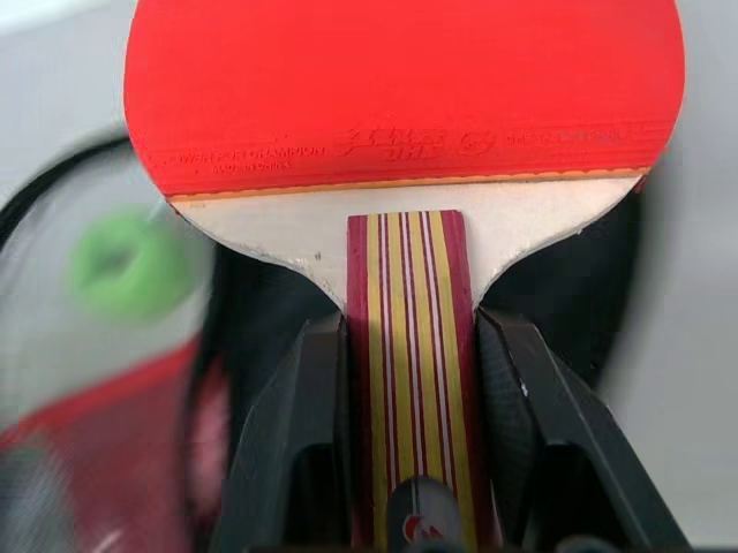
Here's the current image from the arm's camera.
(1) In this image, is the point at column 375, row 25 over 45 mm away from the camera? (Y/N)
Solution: Y
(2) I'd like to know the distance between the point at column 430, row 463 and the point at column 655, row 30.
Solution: 113 mm
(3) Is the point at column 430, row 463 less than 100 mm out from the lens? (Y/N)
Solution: Y
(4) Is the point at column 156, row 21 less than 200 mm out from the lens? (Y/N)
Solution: Y
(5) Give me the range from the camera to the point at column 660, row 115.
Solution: 107 mm
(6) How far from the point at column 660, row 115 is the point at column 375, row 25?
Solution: 72 mm
